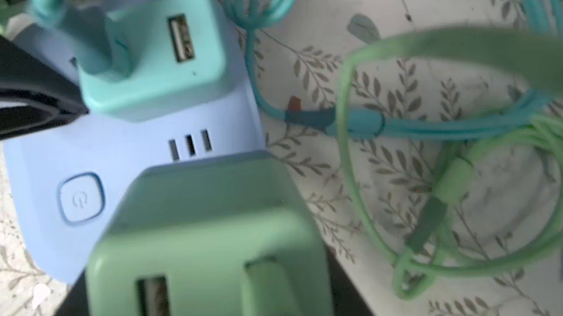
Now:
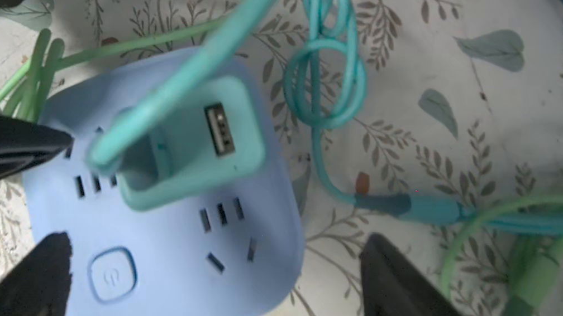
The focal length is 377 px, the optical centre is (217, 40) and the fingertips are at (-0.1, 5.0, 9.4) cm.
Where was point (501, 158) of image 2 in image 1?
[426, 75]
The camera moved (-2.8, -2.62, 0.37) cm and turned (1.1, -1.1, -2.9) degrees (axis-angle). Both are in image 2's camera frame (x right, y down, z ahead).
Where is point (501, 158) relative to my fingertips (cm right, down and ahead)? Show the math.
In image 1: (426, 75)
Lens distortion: small
With the camera's turn undone = (426, 75) rotated by (-1.1, 1.1, 2.9) degrees = (434, 94)
Shift in x = 434 - 501 = -67 px
Pixels from centre = 434 - 217 = 217 px
Depth = (focal length * move right - pixels from centre * move ahead) / shift = (377 * (-2.8) - 217 * 0.37) / (-67) = (-1055.6 - 80.29) / (-67) = -1135.89 / (-67) = 17.0 cm
Right of the camera ~ 12.9 cm
Down from the camera ~ 5.0 cm
From the fingertips = (right, down, depth) - fingertips = (12.9, 5.0, 17.0) - (-0.1, 5.0, 9.4) = (13.0, 0.0, 7.6) cm
Would closing now pinch that exact spot? no
